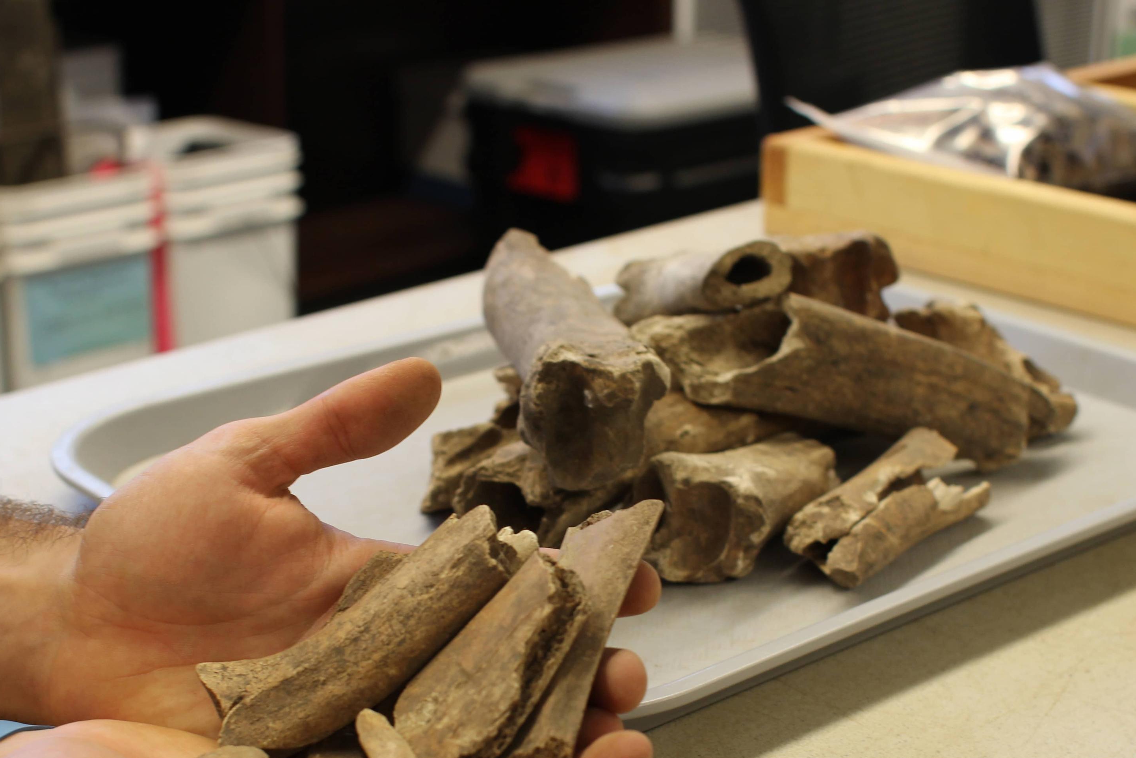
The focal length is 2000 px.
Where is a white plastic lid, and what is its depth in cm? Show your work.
Location: (624, 81)
Endpoints: (463, 86), (754, 81)
Apparent size = √((754 − 463)² + (86 − 81)²) = 291 px
True size ≈ 20.9 cm
Distance from the camera = focal length × true size ÷ apparent size = 2000 × 20.9 ÷ 291 = 143.6 cm
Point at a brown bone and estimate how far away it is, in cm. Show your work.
Location: (848, 374)
Endpoints: (636, 329), (1047, 417)
Apparent size = √((1047 − 636)² + (417 − 329)²) = 420 px
True size ≈ 15.7 cm
Distance from the camera = focal length × true size ÷ apparent size = 2000 × 15.7 ÷ 420 = 74.8 cm
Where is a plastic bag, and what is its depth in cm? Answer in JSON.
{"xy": [1022, 130], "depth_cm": 99.7}
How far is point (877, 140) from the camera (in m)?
1.02
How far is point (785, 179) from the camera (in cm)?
103.6
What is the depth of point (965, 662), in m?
0.69
